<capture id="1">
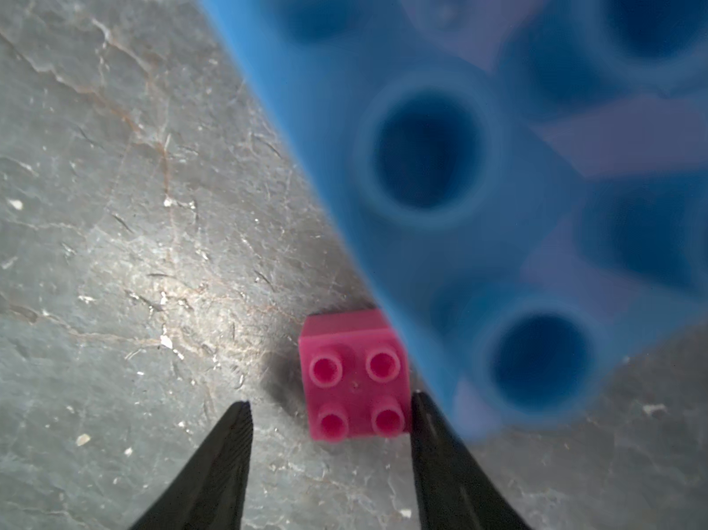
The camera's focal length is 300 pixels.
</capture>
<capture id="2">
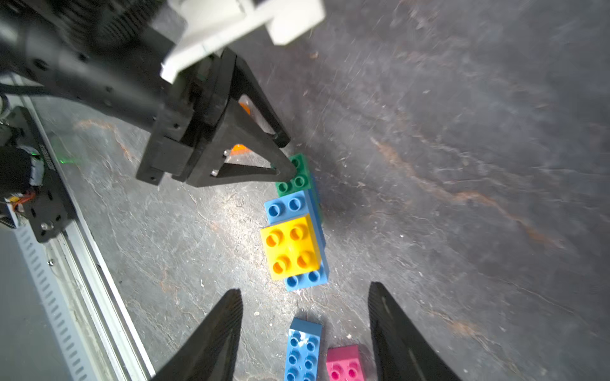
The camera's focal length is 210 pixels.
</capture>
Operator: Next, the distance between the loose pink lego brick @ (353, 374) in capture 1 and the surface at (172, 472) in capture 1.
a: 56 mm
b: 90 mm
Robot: b
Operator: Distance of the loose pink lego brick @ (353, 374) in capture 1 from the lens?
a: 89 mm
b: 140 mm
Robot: a
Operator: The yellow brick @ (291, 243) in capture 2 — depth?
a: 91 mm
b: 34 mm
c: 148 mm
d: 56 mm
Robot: c
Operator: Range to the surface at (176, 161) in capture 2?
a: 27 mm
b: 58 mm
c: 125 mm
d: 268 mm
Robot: c
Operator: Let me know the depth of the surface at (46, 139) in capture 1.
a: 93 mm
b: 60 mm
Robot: a
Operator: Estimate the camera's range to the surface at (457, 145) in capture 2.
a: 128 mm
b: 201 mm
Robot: b
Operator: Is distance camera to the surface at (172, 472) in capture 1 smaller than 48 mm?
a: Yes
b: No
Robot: b
